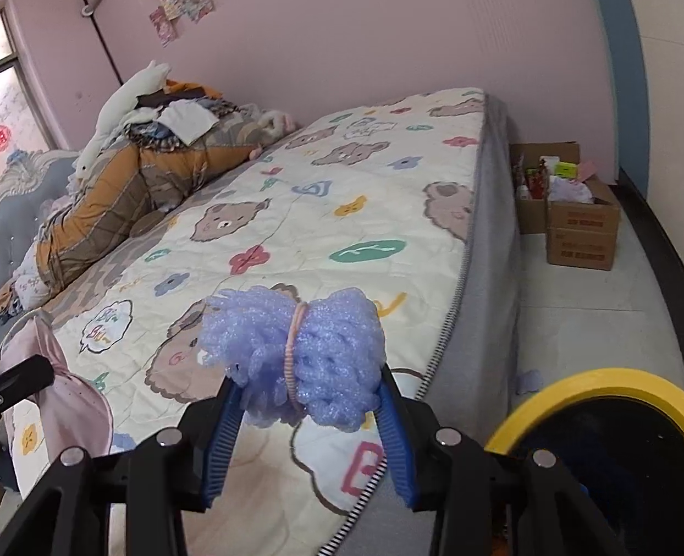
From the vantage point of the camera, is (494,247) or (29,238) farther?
(29,238)

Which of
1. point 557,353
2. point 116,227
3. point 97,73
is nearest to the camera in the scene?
point 557,353

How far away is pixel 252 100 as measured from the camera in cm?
173.8

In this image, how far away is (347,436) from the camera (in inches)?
10.00

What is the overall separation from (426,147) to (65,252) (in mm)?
1349

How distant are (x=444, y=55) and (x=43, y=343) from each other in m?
1.66

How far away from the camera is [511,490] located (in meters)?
0.06

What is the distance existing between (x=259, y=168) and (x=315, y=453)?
3.589ft

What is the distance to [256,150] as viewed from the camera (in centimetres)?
150.9

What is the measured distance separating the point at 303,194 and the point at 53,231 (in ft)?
3.74

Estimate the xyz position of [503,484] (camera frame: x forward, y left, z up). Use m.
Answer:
(0.065, -0.041, -0.050)

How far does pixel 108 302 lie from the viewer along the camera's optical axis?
654 millimetres

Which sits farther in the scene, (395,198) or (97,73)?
(97,73)

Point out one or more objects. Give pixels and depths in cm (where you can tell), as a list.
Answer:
- yellow-rimmed bin [605,485]
- bed [308,215]: 64.3 cm
- purple mesh pouf [302,352]

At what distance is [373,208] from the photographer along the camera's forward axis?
0.58m

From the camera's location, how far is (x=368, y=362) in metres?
0.11

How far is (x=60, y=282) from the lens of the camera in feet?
3.33

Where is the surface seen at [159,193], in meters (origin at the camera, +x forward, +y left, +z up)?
(1.253, 0.766, 0.365)
